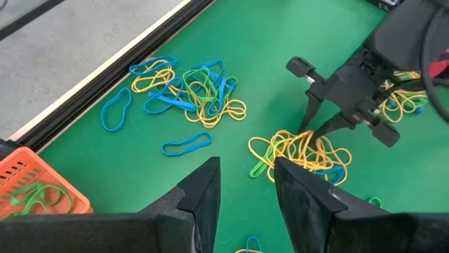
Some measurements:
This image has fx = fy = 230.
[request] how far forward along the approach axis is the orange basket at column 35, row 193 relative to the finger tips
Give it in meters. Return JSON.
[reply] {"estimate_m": 0.142}
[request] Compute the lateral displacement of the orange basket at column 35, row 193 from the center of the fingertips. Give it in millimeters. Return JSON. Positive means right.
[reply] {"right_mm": -253}
